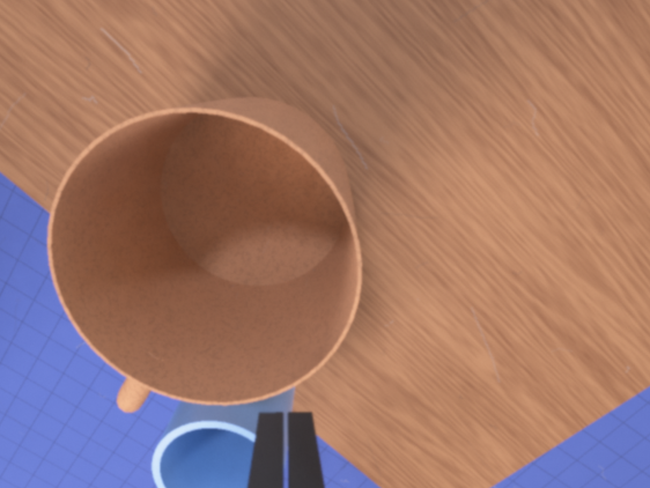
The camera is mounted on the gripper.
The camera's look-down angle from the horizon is 71°.
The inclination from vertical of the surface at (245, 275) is 90°.
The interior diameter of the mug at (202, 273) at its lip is 9 centimeters.
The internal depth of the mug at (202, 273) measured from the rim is 9 centimeters.
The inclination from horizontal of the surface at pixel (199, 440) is 90°.
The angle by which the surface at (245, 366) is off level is 90°.
